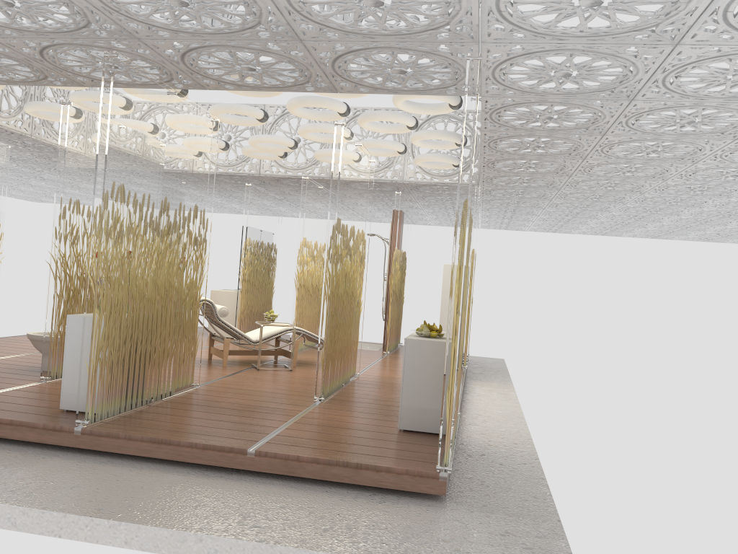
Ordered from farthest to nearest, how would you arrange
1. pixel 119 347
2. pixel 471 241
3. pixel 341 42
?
pixel 471 241 → pixel 119 347 → pixel 341 42

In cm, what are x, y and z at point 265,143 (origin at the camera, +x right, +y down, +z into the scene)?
(-155, -200, 959)

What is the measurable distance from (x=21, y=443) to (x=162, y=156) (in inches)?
93.5

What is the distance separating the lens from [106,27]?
4.54 m

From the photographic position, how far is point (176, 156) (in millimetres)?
5384

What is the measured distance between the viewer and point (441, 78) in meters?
5.07

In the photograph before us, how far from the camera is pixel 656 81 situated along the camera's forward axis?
4768 mm

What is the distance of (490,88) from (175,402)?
3.71 metres

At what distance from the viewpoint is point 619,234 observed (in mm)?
16087

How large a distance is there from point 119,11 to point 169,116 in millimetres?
1112

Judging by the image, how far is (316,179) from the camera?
10860mm

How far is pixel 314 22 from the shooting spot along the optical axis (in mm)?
4140

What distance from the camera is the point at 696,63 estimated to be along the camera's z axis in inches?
171

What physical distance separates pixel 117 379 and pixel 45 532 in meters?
1.54

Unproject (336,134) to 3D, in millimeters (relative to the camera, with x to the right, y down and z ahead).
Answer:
(-299, -1329, 5967)

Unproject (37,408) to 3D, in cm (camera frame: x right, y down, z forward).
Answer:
(-252, 100, 485)

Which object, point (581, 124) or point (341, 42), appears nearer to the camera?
point (341, 42)

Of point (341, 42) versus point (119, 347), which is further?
point (119, 347)

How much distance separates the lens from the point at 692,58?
4267mm

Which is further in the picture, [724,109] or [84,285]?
[84,285]

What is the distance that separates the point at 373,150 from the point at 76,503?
6.86m

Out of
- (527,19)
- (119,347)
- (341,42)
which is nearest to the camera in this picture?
(527,19)

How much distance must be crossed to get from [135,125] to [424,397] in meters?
2.99
